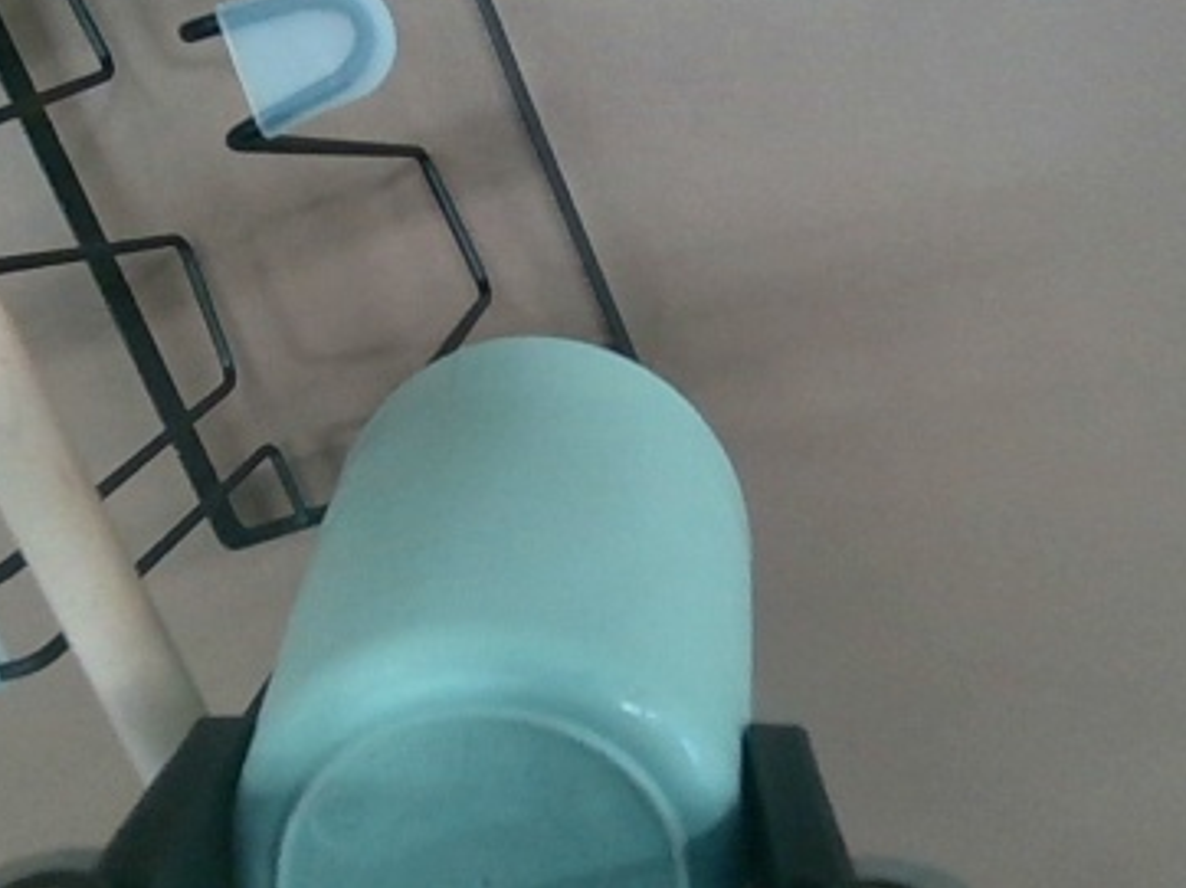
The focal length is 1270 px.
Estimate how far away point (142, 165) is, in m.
0.349
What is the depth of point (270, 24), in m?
0.190
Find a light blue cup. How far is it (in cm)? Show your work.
Pixel: (493, 856)
Endpoints: (266, 696), (743, 722)
Size in the image = √((743 - 266)² + (722 - 696)²) = 478 px
True size ≈ 5.2 cm
Depth = focal length × true size / size in the image = 1270 × 5.2 / 478 = 13.8 cm
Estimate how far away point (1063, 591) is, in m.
0.357
